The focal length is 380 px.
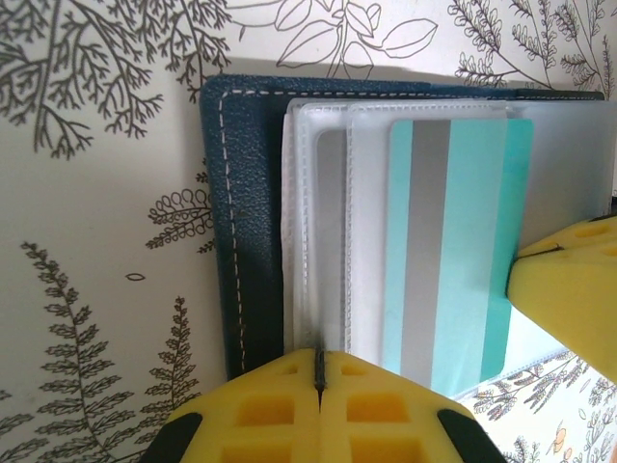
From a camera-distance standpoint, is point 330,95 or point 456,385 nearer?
point 330,95

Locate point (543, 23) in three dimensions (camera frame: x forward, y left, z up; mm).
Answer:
(125, -78, 70)

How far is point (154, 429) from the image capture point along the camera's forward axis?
3.19 inches

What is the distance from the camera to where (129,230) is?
0.07 meters

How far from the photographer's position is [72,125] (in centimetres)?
6.4

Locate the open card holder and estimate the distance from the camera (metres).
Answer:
[246, 212], 0.079 metres

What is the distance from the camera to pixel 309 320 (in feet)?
0.29

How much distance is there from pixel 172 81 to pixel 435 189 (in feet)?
0.22

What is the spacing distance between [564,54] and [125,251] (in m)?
0.16

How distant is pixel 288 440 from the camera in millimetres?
56

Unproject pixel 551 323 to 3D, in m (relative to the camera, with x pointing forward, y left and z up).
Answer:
(0.110, -0.071, -0.027)

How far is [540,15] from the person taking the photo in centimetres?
12.4

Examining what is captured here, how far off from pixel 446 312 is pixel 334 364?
0.05 m

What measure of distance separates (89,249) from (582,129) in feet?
0.51

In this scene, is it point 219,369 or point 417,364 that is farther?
point 417,364

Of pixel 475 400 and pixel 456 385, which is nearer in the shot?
pixel 456 385

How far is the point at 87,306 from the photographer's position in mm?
70

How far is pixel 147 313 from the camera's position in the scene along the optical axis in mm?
76

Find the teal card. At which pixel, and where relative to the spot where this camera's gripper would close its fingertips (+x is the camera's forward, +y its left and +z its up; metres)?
(453,241), offset (0.012, -0.038, 0.032)
